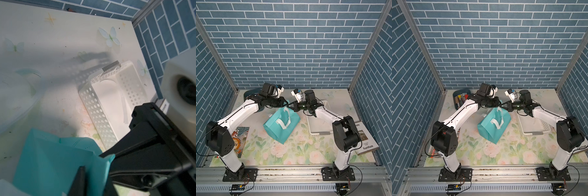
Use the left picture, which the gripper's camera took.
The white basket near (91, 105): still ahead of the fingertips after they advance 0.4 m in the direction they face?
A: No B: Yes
A
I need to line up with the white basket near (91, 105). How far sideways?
Left: 0.001 m.
